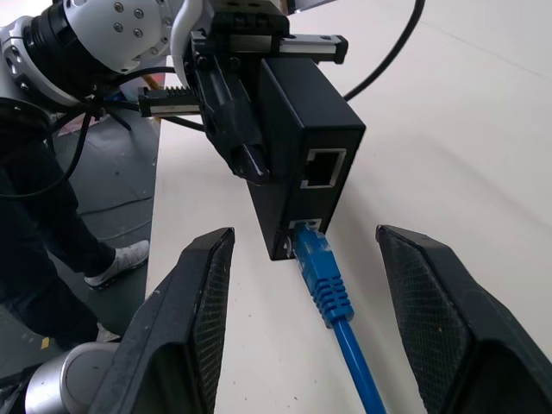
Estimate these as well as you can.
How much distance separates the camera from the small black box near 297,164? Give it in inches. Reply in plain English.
The camera sees the small black box near 297,164 at a depth of 4.1 inches.
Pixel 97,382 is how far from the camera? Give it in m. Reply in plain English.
Measured from the camera, pixel 97,382 is 0.326 metres away.
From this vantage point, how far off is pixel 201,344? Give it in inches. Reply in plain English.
The distance from the camera to pixel 201,344 is 2.5 inches.
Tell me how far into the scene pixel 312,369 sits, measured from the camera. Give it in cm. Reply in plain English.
Measured from the camera, pixel 312,369 is 17.8 centimetres away.
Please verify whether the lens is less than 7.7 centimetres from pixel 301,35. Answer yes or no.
no
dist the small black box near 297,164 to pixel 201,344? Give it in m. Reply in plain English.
Straight-line distance, the small black box near 297,164 to pixel 201,344: 0.060 metres.
